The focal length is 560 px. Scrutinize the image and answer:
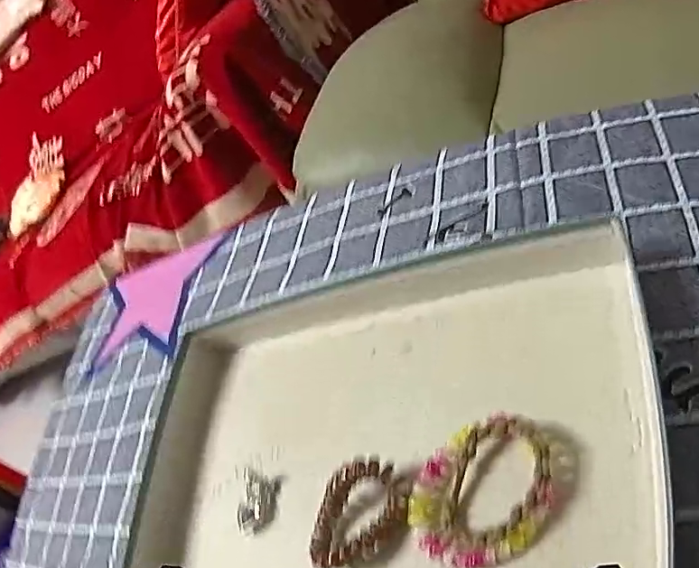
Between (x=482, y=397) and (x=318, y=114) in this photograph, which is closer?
(x=482, y=397)

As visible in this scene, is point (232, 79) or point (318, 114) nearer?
point (318, 114)

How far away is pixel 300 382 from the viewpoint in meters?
0.336

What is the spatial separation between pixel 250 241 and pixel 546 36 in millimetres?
498

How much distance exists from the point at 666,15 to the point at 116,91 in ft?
4.668

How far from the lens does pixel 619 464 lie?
206 millimetres

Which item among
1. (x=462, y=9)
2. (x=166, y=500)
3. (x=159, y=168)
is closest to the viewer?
(x=166, y=500)

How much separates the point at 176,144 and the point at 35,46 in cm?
103.9

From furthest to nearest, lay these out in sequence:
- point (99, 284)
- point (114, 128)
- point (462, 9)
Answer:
point (114, 128) → point (99, 284) → point (462, 9)

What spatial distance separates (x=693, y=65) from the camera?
493mm

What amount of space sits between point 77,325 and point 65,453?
1.091 metres

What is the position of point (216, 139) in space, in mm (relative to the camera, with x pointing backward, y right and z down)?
(-882, -216, -245)

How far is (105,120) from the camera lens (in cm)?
155.1

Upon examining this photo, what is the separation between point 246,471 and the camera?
1.035 ft

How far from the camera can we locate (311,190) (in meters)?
0.644

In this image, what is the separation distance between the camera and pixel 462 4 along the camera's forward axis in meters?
0.799

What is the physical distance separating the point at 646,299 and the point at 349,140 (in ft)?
1.475

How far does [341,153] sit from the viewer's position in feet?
2.080

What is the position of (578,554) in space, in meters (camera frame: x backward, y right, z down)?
(-0.191, 0.093, 0.105)

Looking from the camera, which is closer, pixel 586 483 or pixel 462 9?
pixel 586 483

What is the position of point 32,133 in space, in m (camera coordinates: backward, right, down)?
(-1.662, -1.079, -0.587)

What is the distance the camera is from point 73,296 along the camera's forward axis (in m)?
1.303

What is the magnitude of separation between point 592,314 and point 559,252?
3.6cm
